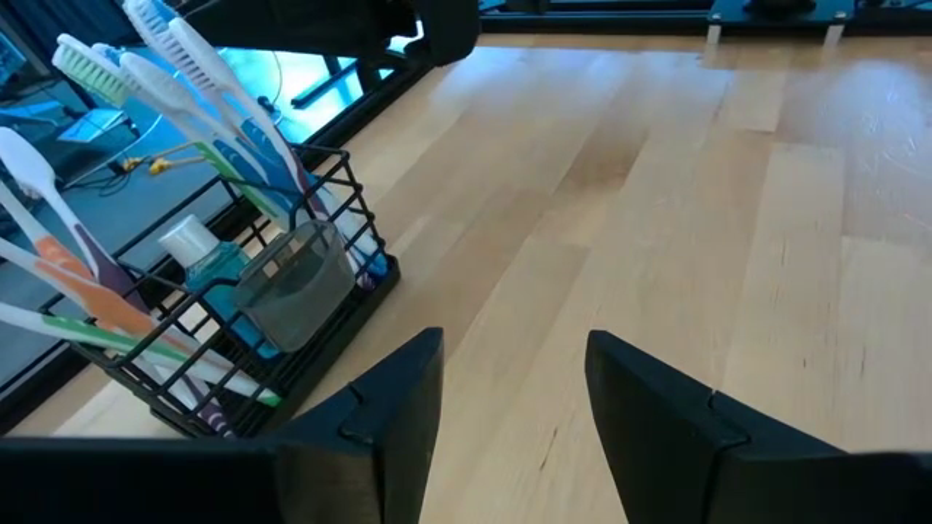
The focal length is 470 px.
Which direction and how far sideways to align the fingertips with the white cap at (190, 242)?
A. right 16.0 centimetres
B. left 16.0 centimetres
B.
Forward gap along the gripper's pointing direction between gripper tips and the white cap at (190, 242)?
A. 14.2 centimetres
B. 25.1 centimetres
A.
